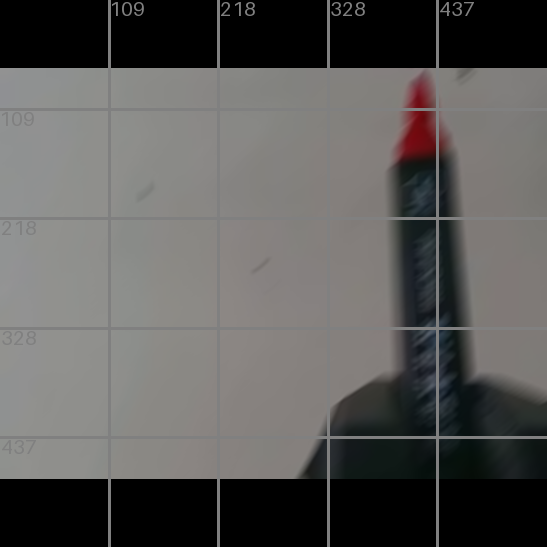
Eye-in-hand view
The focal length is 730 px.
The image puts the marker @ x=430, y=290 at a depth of 9.3cm.
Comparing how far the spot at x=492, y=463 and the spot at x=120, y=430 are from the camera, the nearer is the spot at x=492, y=463.
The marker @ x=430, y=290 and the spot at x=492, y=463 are 2.7cm apart.
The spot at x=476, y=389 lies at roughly 8.5cm from the camera.
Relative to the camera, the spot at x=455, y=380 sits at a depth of 8.6cm.
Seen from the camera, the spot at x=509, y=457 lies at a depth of 6.8cm.
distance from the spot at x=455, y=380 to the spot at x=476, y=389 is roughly 0.3cm
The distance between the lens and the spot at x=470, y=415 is 8.3cm.
